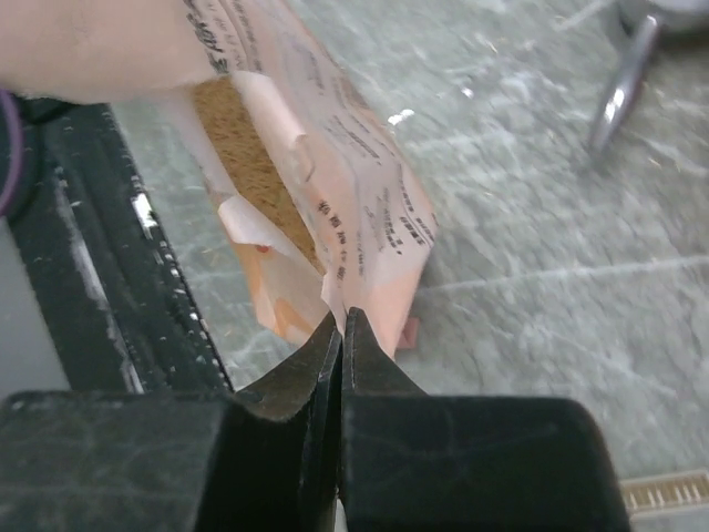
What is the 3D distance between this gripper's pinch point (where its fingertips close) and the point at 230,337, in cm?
20.0

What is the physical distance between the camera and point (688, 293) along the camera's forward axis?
0.281 m

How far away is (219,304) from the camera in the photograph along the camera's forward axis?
327mm

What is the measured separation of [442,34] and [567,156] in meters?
0.130

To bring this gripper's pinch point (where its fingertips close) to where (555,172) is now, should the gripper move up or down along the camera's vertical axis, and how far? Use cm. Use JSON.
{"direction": "up", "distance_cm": 8.2}

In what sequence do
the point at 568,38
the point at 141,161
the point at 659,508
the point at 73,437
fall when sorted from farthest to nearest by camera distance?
the point at 141,161
the point at 568,38
the point at 659,508
the point at 73,437

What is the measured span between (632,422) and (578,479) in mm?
307

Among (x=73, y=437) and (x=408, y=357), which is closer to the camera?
(x=73, y=437)

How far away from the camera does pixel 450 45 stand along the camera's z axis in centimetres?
32.4

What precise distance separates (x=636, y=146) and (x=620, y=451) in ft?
0.666

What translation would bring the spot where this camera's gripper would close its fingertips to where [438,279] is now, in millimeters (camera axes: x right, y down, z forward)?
(58, -7, 156)

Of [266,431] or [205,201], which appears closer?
[266,431]

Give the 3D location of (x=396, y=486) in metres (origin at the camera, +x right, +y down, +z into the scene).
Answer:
(0.002, 0.015, 0.030)

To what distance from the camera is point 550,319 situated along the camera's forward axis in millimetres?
292

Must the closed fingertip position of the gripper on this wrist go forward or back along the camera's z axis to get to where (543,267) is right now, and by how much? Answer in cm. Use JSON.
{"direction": "forward", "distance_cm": 14.7}

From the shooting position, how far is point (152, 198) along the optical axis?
34.6 cm

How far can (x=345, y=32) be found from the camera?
338 mm

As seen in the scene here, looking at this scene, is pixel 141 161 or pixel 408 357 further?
pixel 141 161

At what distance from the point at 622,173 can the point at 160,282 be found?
0.345 m

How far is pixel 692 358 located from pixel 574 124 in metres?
0.173

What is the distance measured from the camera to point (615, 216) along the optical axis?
293 millimetres

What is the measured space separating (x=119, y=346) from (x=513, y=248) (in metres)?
0.302

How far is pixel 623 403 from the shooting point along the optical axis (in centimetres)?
27.9

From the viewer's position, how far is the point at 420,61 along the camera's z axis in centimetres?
32.6

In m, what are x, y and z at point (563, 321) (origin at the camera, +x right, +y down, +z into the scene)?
(0.134, 0.039, 0.290)

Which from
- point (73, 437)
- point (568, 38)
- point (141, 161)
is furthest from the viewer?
point (141, 161)

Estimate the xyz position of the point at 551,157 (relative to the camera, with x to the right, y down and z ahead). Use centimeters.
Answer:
(13.2, -7.4, 30.4)
